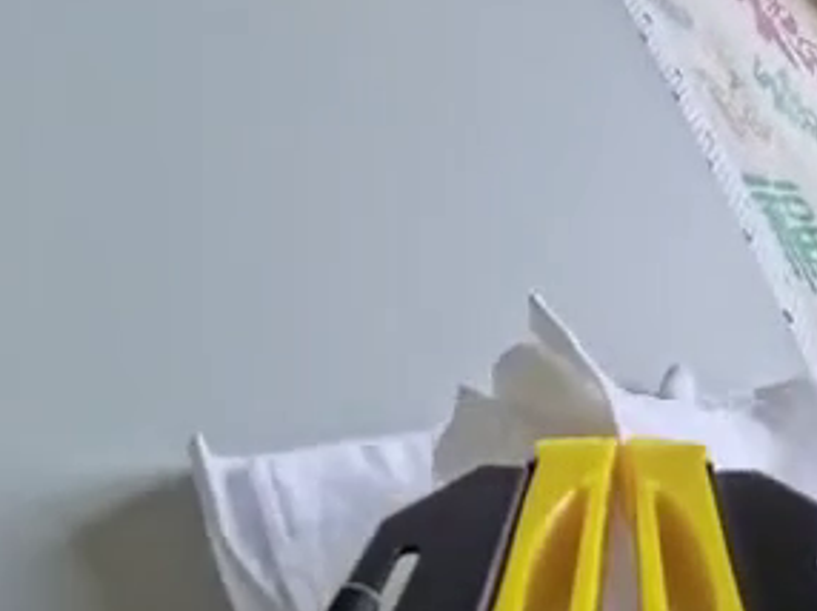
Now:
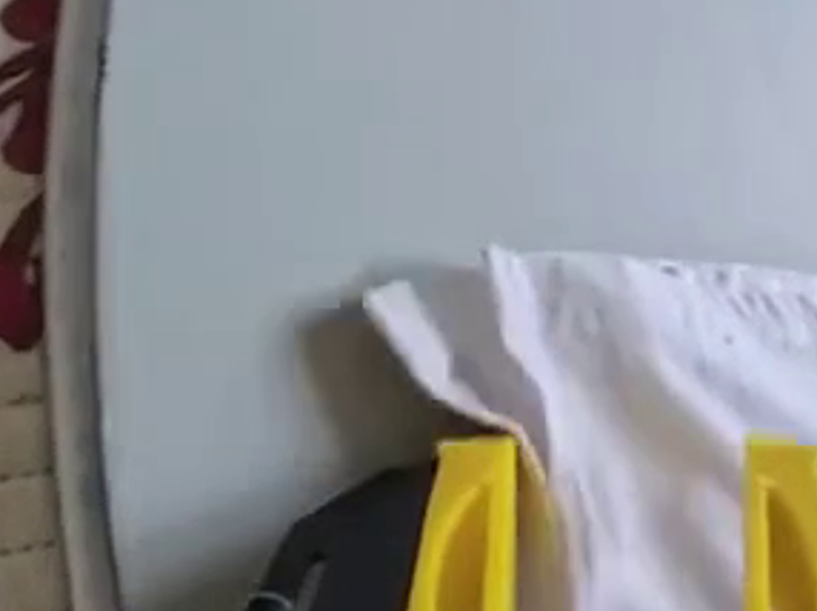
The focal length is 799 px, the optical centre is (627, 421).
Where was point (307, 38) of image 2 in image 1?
[52, 336]
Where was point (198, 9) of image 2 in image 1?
out of view
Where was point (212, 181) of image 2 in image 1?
out of view
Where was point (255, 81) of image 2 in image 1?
[13, 378]
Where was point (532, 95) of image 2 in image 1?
[257, 338]
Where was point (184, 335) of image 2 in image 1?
out of view
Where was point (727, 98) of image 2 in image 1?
[465, 293]
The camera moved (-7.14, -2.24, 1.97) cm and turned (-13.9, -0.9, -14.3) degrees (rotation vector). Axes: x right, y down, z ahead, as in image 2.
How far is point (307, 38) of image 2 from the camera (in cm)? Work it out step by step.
In image 1: (52, 336)
Lens distortion: too large to triangulate
Depth by eye ≈ 15.8 cm
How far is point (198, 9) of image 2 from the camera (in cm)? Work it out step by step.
In image 1: out of view, so can't triangulate
Depth by eye ≈ 13.9 cm
